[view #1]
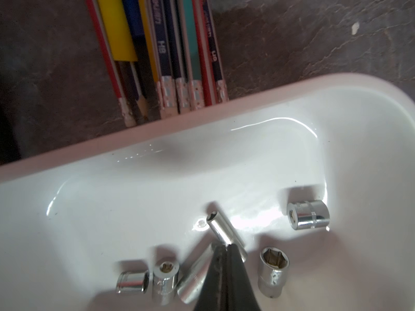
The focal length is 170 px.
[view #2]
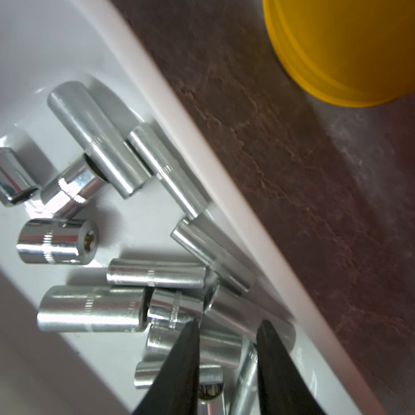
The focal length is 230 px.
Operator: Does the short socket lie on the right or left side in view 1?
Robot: right
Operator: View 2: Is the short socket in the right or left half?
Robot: left
